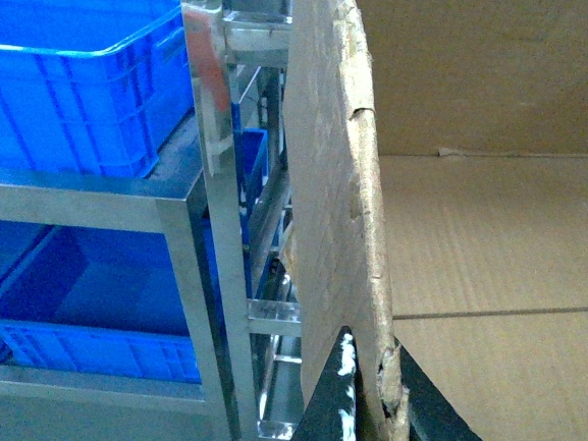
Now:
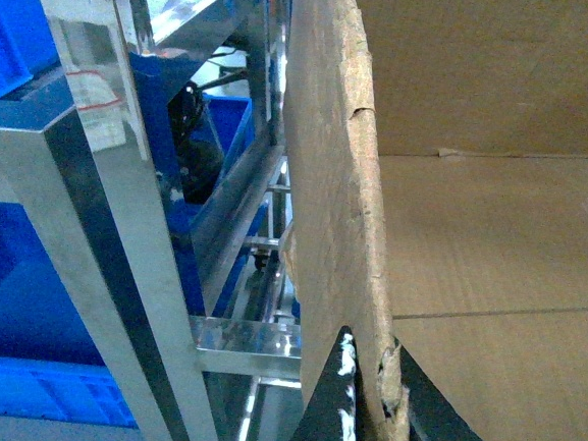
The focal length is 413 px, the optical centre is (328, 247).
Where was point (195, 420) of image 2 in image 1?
[239, 369]
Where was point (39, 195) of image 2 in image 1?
[175, 228]
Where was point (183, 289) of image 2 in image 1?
[244, 280]
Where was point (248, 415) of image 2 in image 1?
[266, 383]
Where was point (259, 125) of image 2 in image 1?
[274, 153]
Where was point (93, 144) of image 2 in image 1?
[210, 204]
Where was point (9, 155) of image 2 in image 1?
[166, 209]
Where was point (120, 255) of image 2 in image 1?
[206, 260]
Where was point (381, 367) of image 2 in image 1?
on the gripper
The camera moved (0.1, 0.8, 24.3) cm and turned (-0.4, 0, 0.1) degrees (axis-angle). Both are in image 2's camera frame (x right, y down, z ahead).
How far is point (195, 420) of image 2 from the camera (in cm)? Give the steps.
Match in image 1: (239, 369)
Lens distortion: small
Corrected for the turn = (239, 369) rotated by (0.4, 0, -0.1) degrees = (239, 366)
Disparity in y = 366 - 420 = -54 px
Pixels from centre = 366 - 247 = 119 px
Depth = (focal length · move down - pixels from centre · move ahead) / disparity = (413 · 0.8 - 119 · 24.3) / (-54) = (330.4 - 2891.7) / (-54) = -2561.3 / (-54) = 47.4 cm
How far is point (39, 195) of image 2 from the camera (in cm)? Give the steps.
Match in image 1: (175, 228)
Lens distortion: small
Corrected for the turn = (175, 228) rotated by (0.4, 0, -0.1) degrees = (175, 225)
Disparity in x = 175 - 39 = 136 px
Pixels from centre = 175 - 328 = -153 px
Depth = (focal length · move right - pixels from centre · move ahead) / disparity = (413 · 0.1 - (-153) · 24.3) / 136 = (41.3 - (-3717.9)) / 136 = 3759.2 / 136 = 27.6 cm
